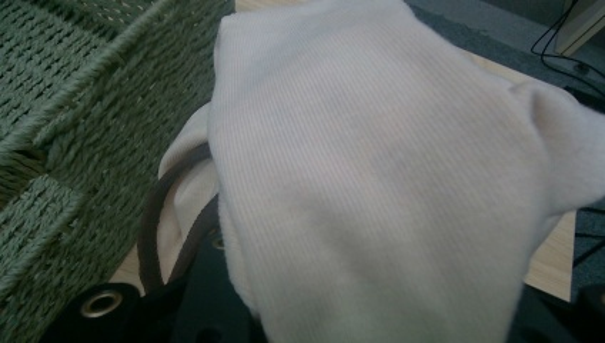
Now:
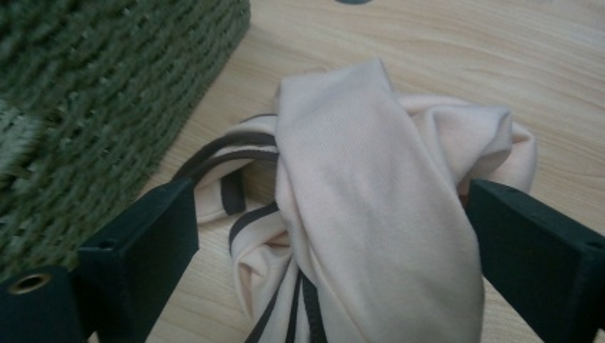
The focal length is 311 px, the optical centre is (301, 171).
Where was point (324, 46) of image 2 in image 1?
hidden
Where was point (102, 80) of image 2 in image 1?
[126, 158]
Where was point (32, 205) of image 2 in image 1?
[69, 250]
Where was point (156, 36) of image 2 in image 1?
[167, 119]
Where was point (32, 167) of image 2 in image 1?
[73, 225]
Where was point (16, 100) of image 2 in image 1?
[71, 184]
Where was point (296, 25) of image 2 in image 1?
hidden
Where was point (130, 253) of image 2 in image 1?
on the gripper
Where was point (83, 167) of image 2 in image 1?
[106, 220]
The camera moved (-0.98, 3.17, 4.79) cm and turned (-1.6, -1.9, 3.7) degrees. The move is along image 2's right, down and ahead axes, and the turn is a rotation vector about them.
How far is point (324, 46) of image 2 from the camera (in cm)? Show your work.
Match in image 1: hidden, so can't triangulate
Depth by eye ≈ 22.7 cm
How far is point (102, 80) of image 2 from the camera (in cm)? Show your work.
Match in image 1: (126, 158)
Lens distortion: small
Corrected for the turn = (126, 158) rotated by (1.6, 1.9, -3.7) degrees = (138, 160)
Disparity in y = 160 - 80 = 80 px
Pixels from centre = 160 - 171 = -11 px
Depth = (focal length × move down - pixels from centre × move ahead) / disparity = (311 × 3.17 - (-11) × 4.79) / 80 = (985.87 - (-52.69)) / 80 = 1038.56 / 80 = 13.0 cm
